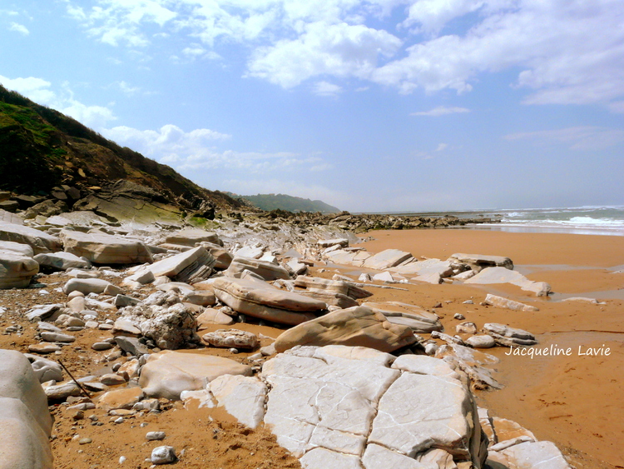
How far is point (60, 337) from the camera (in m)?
4.066
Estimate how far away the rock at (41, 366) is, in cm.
321.7
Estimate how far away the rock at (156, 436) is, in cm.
245.1
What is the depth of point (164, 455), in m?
2.232
